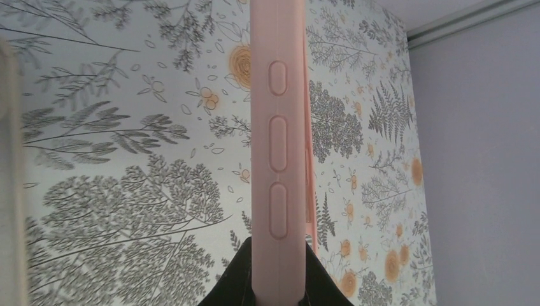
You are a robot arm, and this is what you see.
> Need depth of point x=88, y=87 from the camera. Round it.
6 inches.
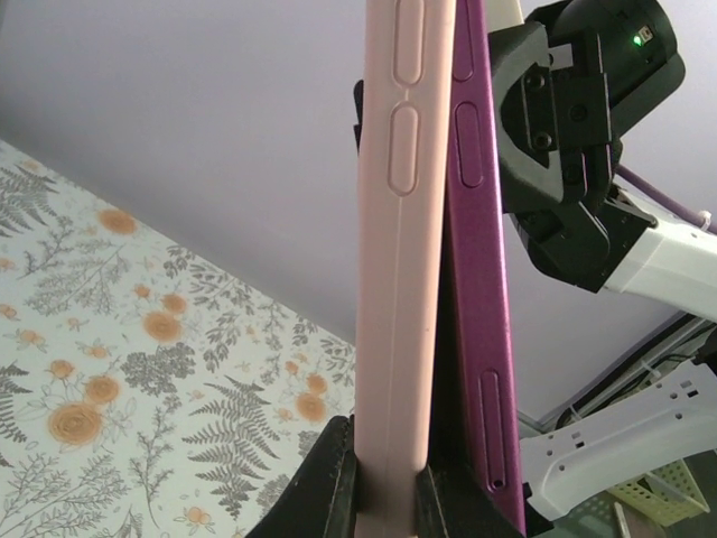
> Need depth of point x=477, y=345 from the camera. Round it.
3 inches.
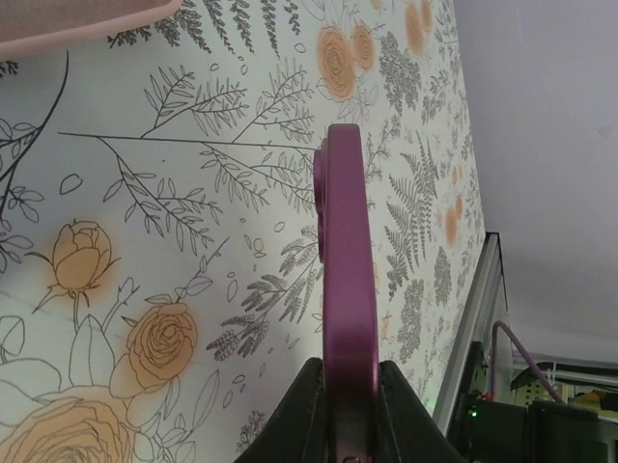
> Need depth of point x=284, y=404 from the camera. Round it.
3 inches.
